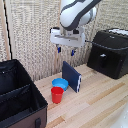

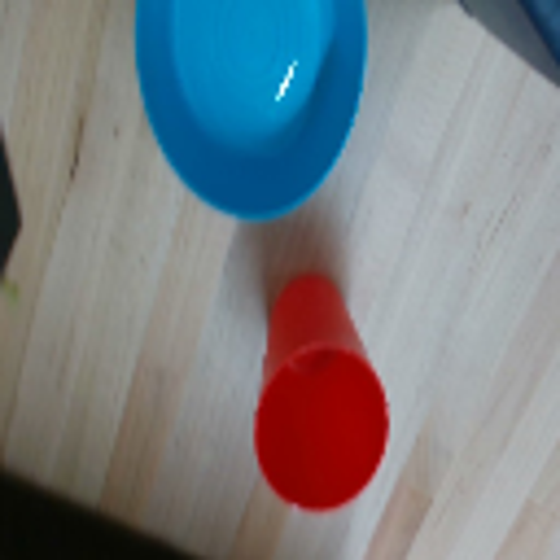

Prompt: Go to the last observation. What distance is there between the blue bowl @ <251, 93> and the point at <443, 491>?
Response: 298 mm

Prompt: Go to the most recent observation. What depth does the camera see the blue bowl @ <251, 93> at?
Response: 381 mm

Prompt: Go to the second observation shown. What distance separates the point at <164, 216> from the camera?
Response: 402 mm

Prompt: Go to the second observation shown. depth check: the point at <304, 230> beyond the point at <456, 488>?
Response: no

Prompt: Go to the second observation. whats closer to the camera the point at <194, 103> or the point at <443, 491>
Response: the point at <194, 103>

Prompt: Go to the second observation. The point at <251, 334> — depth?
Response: 428 mm

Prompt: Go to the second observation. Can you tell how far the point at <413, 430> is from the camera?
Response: 450 mm

